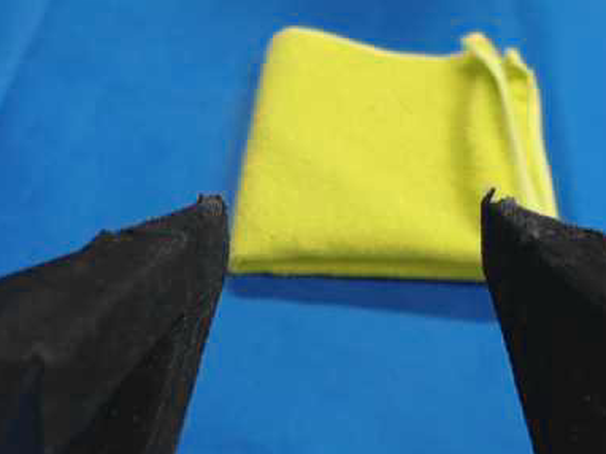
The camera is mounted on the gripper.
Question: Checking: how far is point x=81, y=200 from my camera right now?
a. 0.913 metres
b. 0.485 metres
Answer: b

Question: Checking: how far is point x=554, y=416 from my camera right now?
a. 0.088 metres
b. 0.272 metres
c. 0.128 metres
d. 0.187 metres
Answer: c

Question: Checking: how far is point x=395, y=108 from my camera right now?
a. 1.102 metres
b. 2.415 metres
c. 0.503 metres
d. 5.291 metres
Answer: c

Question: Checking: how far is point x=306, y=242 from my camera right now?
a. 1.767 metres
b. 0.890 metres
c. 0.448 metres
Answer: c

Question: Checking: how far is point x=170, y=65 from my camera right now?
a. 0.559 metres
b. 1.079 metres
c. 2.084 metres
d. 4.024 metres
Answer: a

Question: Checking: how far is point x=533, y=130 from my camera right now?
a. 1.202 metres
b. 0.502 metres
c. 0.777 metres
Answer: b

